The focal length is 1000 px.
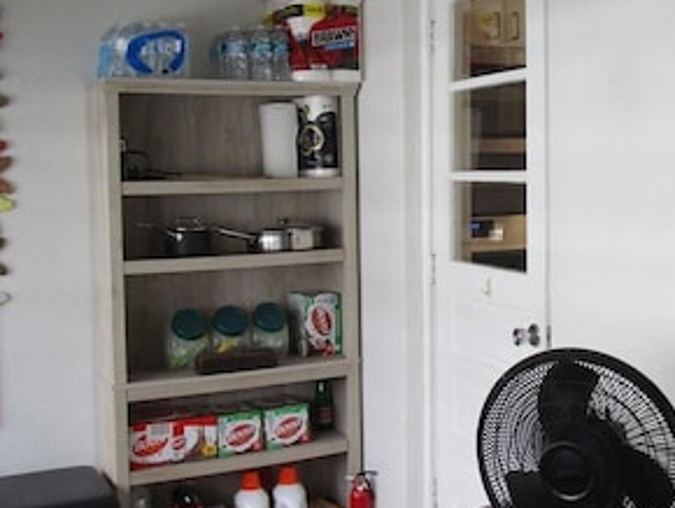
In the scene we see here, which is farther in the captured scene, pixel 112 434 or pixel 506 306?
pixel 112 434

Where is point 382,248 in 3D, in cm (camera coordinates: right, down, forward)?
(16, -2, 355)

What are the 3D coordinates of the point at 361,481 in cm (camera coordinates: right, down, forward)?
(9, 82, 369)

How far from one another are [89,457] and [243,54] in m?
1.53

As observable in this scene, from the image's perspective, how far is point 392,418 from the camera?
3543 mm

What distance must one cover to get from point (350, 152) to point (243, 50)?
52 centimetres

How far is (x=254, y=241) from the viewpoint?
12.1 feet

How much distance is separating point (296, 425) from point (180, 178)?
0.98 meters

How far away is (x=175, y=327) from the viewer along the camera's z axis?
12.0 ft

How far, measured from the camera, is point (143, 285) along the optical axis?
3773 mm

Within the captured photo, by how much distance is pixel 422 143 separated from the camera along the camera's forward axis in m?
3.31

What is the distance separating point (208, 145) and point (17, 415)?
1149 mm

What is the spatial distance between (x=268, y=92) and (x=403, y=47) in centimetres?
52

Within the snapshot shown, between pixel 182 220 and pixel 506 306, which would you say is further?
pixel 182 220

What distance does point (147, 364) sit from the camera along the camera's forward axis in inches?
149

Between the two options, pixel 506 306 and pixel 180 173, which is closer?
pixel 506 306

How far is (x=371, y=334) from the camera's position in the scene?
3.69m

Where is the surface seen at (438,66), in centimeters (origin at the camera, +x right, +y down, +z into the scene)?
(33, -61, 321)

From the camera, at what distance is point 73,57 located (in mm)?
3619

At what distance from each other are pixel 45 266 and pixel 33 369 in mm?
356

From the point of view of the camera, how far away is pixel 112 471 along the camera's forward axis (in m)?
3.50
